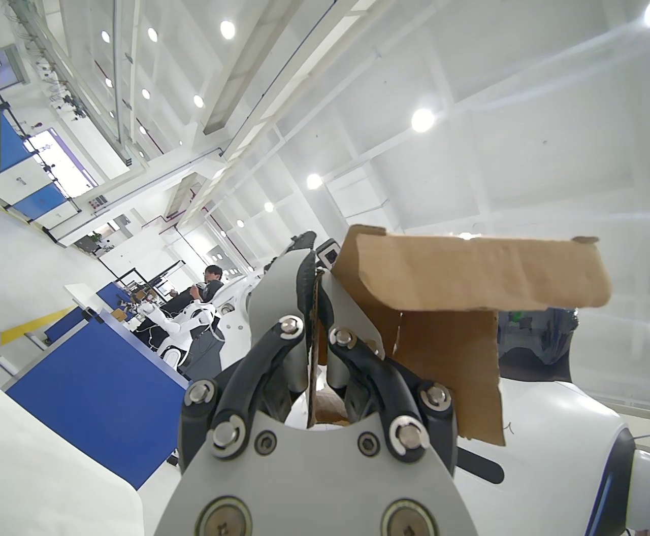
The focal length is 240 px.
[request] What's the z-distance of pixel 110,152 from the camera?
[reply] 5.60 m
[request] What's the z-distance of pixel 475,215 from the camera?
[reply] 4.30 m
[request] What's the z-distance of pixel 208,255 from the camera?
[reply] 7.02 m
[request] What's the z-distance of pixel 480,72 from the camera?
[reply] 3.17 m
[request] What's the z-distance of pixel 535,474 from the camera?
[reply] 0.24 m
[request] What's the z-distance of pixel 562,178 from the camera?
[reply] 3.28 m
